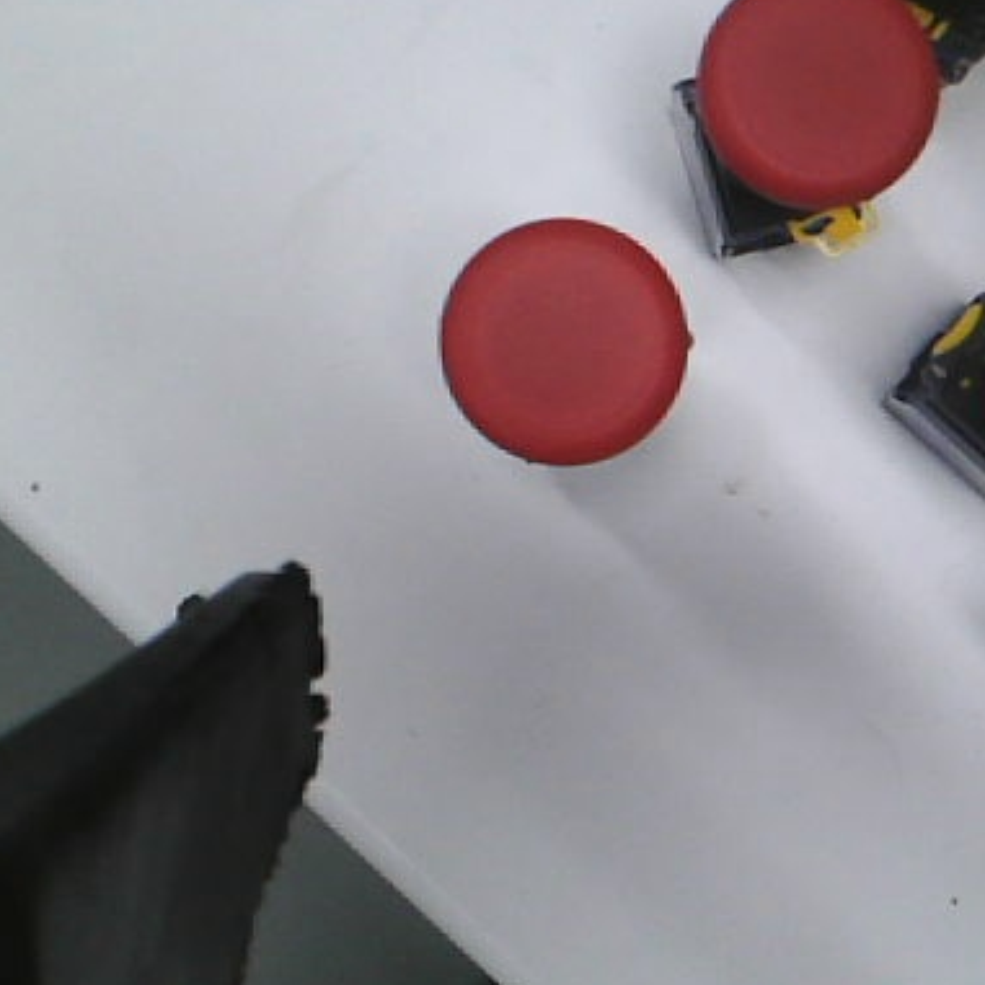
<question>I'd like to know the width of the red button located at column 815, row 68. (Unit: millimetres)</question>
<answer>38 millimetres</answer>
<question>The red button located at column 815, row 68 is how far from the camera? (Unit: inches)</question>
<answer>7.8 inches</answer>
